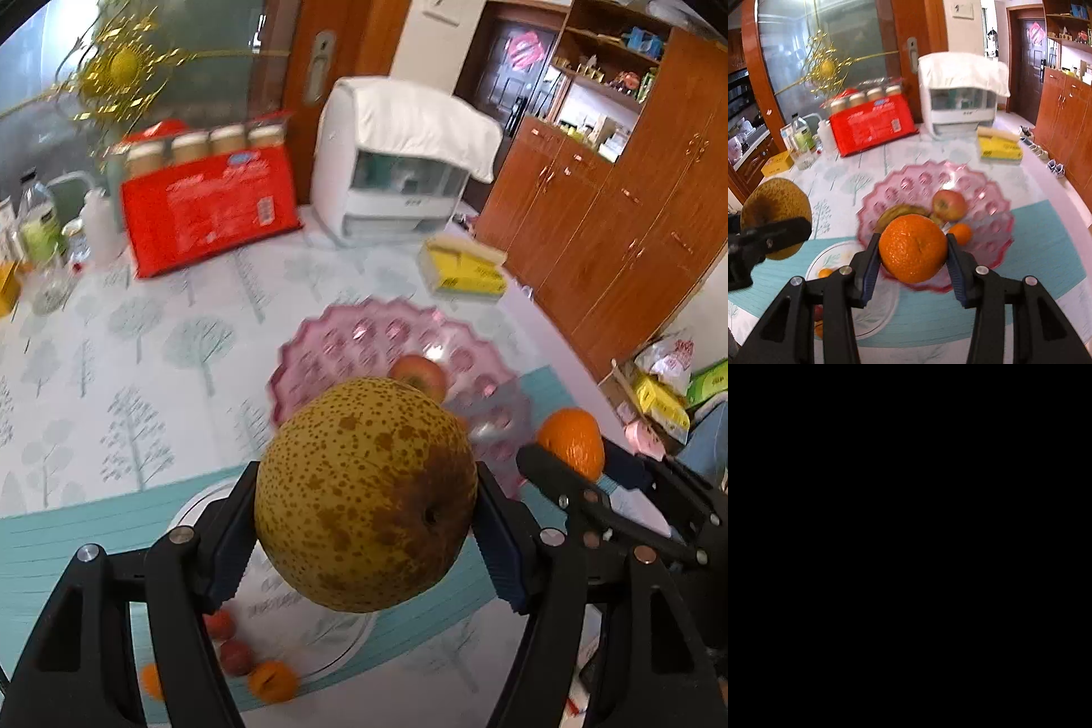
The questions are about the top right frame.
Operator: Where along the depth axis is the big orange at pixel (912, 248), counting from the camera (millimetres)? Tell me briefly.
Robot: The estimated depth of the big orange at pixel (912, 248) from the camera is 90 mm.
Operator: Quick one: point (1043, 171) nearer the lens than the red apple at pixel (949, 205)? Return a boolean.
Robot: False
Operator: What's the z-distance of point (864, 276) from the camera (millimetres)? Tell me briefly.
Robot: In camera coordinates, point (864, 276) has a depth of 72 mm.
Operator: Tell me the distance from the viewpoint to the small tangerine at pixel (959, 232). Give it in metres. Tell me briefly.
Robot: The small tangerine at pixel (959, 232) sits 0.274 m from the camera.
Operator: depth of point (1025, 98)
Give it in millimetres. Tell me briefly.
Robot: From the viewpoint of this photo, point (1025, 98) is 2252 mm away.
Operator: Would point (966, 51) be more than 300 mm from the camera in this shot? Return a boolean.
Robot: True
